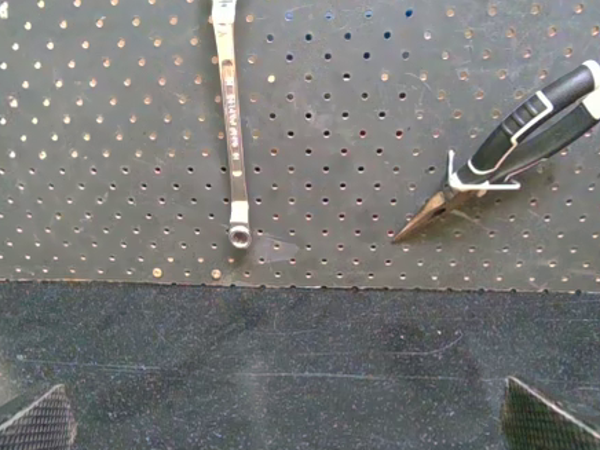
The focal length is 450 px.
Quick check: fingertips to the wrench at pixel (233, 119), along the approach axis, how far?
1. 13.0 cm
2. 25.3 cm
2

What lateral and vertical jog brings the TCP onto the line toward the pliers at pixel (511, 139)?
1. right 13.2 cm, then up 0.9 cm
2. left 13.2 cm, then up 0.9 cm
1

Sideways, where's the pegboard at pixel (51, 132) compared to the fingertips?
1. left 19.1 cm
2. right 19.1 cm
1

The wrench at pixel (233, 119) — how much sideways and how much up or down to line up?
1. right 4.7 cm, then up 1.1 cm
2. left 4.7 cm, then up 1.1 cm
2

How far should I advance the hand so its fingertips are level with the pegboard at pixel (51, 132)?
1. 45.9 cm
2. 26.3 cm
3. 15.1 cm
2

